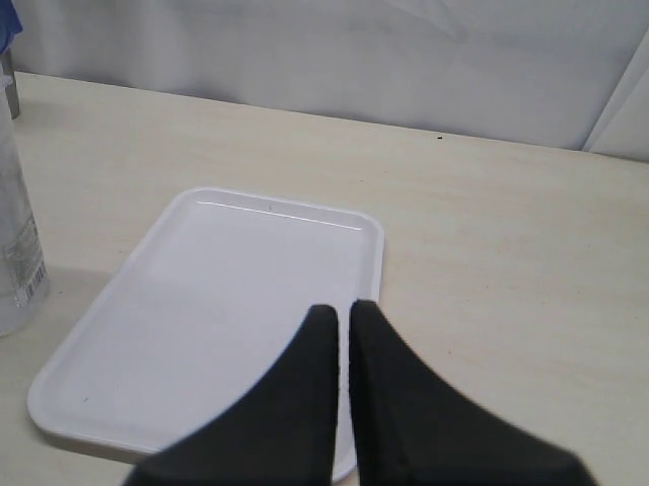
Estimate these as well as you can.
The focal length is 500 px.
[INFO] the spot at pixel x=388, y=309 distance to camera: 39.6 centimeters
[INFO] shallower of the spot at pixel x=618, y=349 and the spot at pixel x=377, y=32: the spot at pixel x=618, y=349
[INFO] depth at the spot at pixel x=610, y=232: 52.2 centimeters
